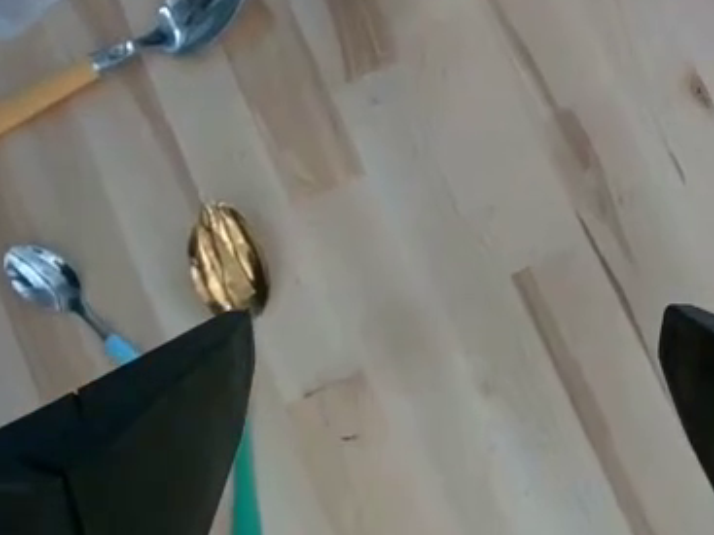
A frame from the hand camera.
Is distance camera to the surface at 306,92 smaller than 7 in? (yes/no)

No

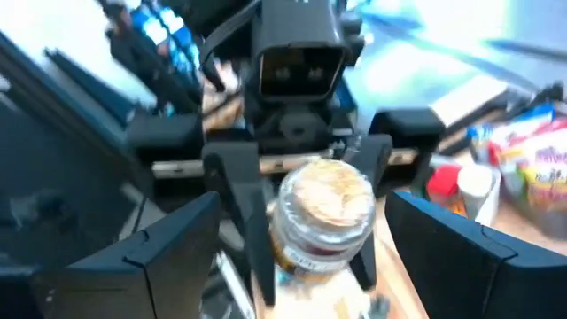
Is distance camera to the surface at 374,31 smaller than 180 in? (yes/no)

Yes

